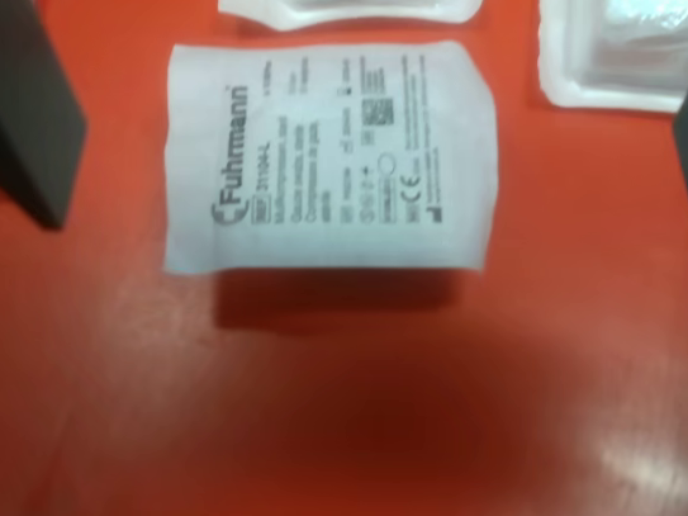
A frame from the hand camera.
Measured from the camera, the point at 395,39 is 24.8 centimetres away.
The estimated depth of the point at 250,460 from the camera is 20.3 centimetres.
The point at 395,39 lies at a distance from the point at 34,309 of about 13.7 centimetres.
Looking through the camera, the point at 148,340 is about 21.7 centimetres away.
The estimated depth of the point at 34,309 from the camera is 22.2 centimetres.
